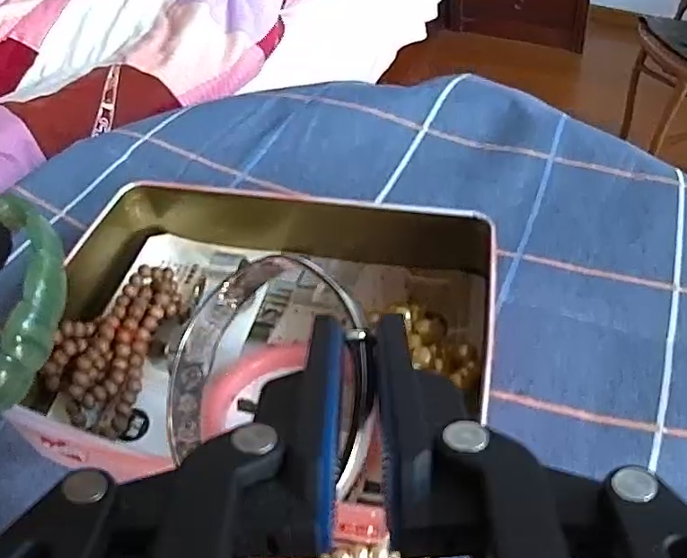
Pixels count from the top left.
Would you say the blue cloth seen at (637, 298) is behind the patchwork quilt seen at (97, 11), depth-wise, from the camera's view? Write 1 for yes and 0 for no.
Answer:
0
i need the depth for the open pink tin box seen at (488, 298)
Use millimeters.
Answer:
The range from the camera to the open pink tin box seen at (488, 298) is 213 millimetres.
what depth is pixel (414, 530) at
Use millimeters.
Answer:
Pixel (414, 530) has a depth from the camera of 71 millimetres.
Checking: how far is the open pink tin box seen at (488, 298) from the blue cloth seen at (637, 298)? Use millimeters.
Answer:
The distance of the open pink tin box seen at (488, 298) from the blue cloth seen at (637, 298) is about 103 millimetres.
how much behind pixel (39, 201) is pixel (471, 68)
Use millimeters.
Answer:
The range offset of pixel (471, 68) beyond pixel (39, 201) is 1367 millimetres.
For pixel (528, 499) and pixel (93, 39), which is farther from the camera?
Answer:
Of pixel (528, 499) and pixel (93, 39), the one sitting further away is pixel (93, 39).
